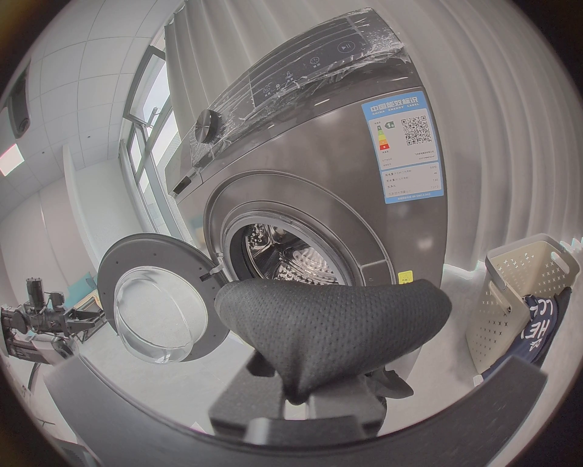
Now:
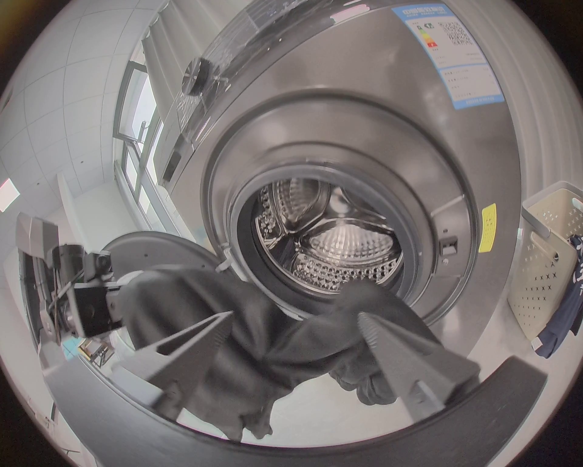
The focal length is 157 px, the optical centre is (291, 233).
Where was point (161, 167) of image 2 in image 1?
[173, 181]
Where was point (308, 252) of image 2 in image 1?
[290, 262]
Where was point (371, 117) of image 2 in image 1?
[325, 200]
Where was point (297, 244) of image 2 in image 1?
[281, 254]
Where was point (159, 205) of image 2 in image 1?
[160, 191]
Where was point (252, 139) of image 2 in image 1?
[245, 190]
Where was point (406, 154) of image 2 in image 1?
[346, 228]
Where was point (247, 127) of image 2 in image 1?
[243, 181]
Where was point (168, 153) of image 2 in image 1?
[180, 174]
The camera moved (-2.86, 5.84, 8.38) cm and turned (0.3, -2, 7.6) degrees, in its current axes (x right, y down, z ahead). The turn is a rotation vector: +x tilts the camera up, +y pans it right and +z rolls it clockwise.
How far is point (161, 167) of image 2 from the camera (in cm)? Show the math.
Same point in image 1: (173, 181)
Lens distortion: too large to triangulate
Depth ≈ 28.2 cm
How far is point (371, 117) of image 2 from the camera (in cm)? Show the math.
Same point in image 1: (325, 200)
Lens distortion: too large to triangulate
Depth ≈ 11.4 cm
